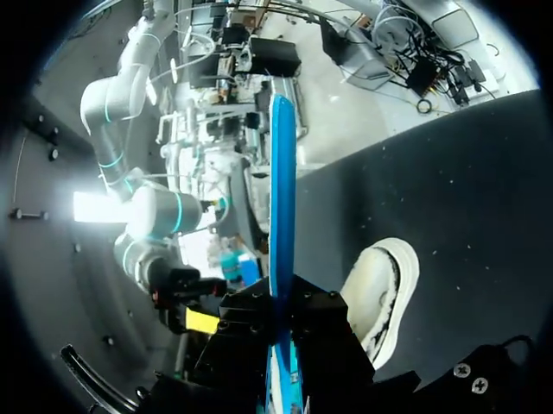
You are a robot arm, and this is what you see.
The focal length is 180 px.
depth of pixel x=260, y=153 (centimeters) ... 320.7
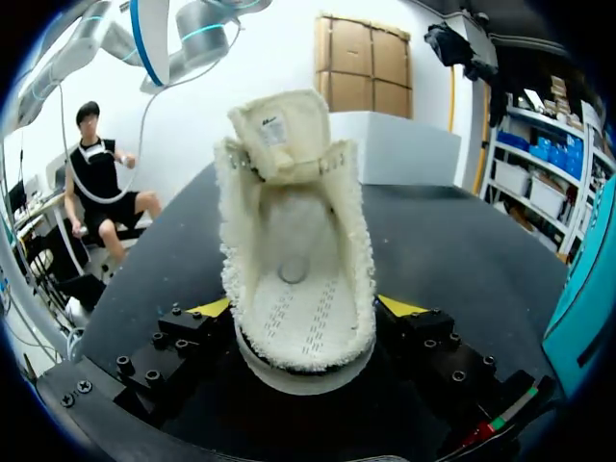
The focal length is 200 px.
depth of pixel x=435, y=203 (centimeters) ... 31.5
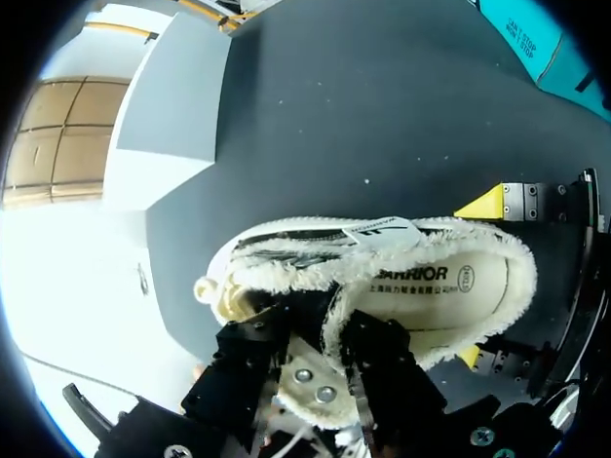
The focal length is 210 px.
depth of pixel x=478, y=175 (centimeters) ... 10.5
